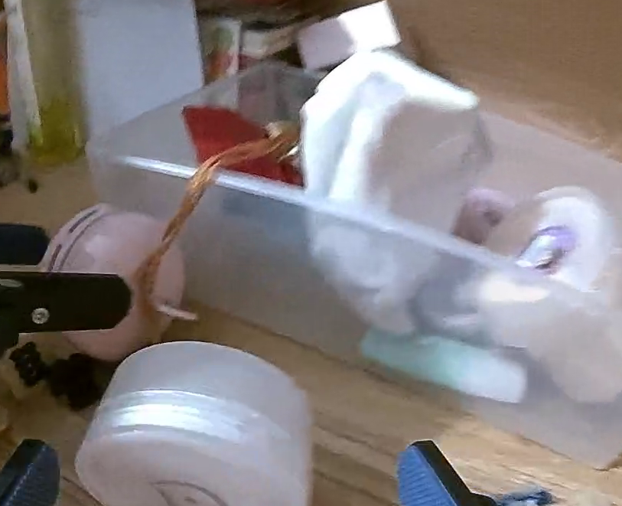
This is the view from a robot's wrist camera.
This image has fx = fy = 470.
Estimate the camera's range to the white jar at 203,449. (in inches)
3.9 in
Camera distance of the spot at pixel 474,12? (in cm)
32.3 cm
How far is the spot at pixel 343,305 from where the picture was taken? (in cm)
18.1 cm
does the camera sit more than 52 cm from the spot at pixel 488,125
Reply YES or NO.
NO
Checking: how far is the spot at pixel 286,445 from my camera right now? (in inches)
4.3 in
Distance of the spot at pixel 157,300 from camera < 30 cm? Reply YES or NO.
YES
